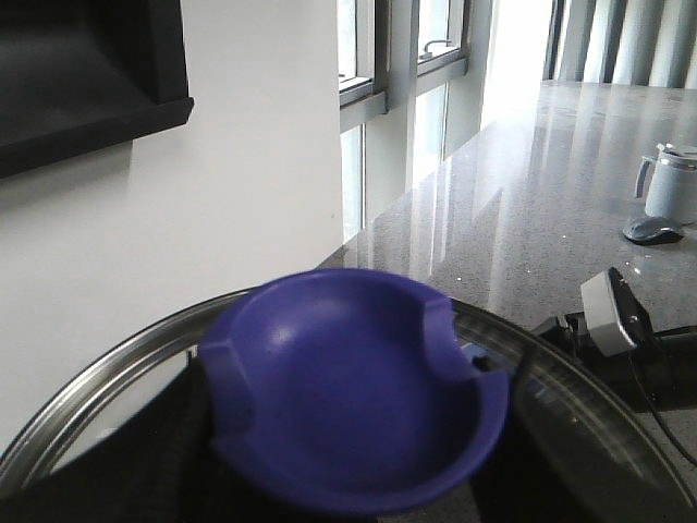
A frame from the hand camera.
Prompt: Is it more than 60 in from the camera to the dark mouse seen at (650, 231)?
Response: Nope

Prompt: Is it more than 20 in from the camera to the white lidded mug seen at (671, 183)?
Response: Yep

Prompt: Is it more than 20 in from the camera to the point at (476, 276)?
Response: Yep

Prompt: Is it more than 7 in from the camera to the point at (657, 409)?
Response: Yep

